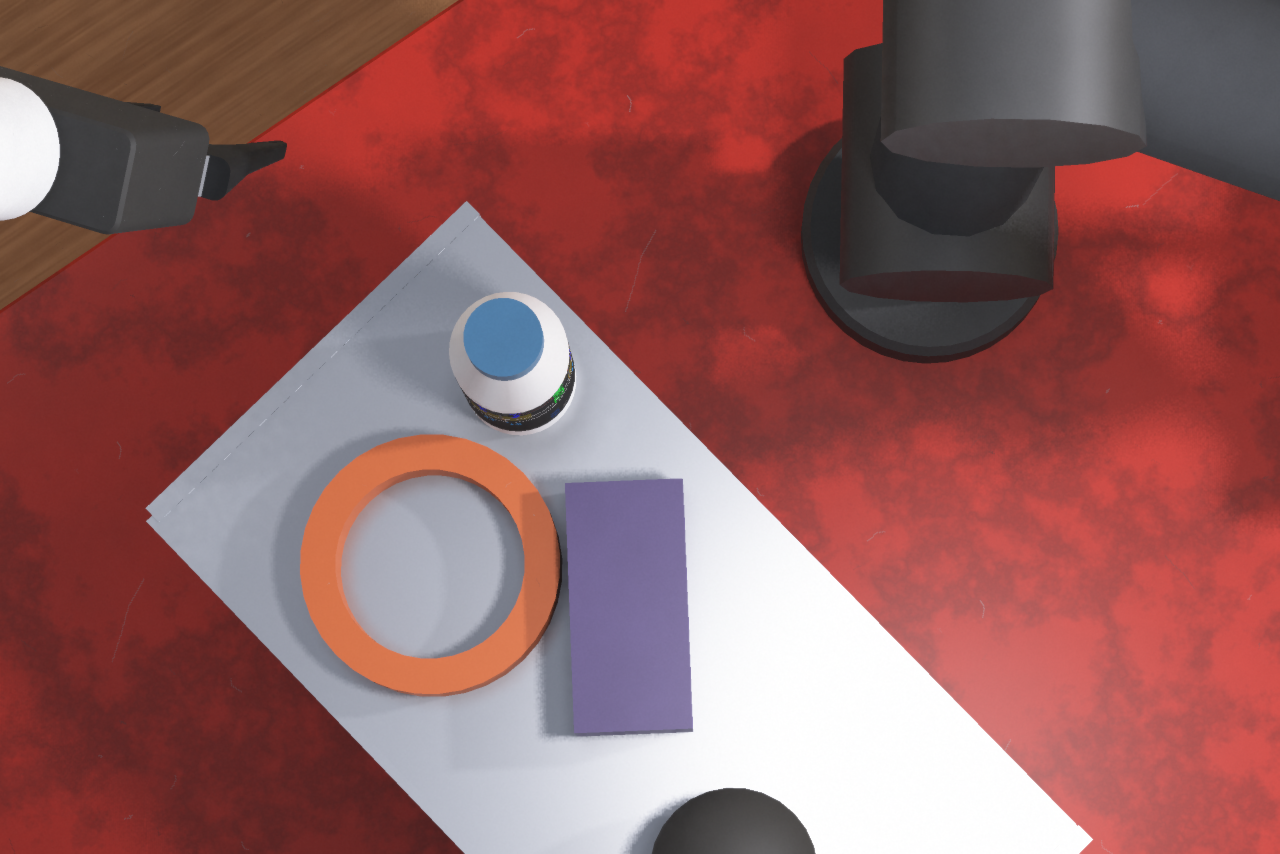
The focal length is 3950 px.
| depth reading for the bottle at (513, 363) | 1.49 m |
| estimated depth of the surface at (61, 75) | 2.57 m |
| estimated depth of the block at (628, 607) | 1.57 m |
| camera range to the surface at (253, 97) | 2.56 m |
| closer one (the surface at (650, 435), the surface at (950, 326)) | The surface at (650, 435) |
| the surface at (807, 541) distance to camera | 1.92 m |
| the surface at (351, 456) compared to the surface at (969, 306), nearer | The surface at (351, 456) |
